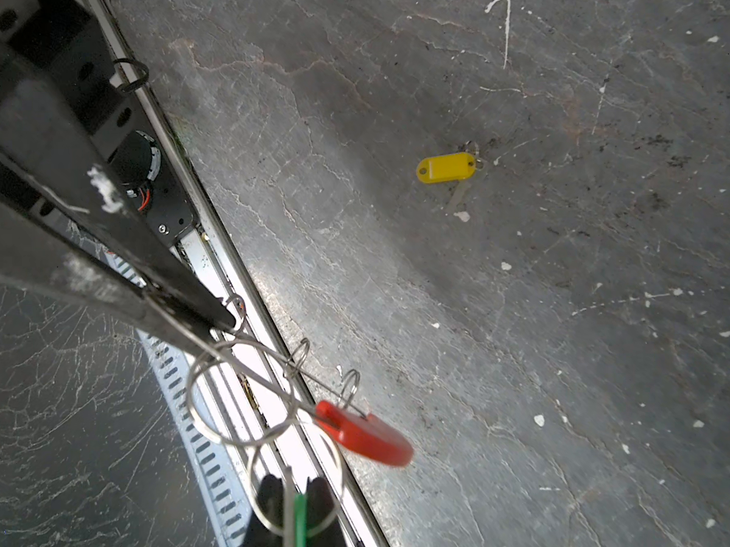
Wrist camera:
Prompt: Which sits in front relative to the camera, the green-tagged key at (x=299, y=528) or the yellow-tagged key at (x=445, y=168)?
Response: The green-tagged key

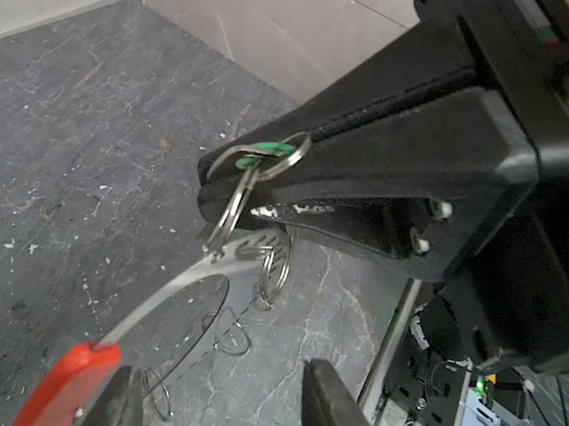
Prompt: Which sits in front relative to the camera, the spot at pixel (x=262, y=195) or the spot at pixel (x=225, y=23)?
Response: The spot at pixel (x=262, y=195)

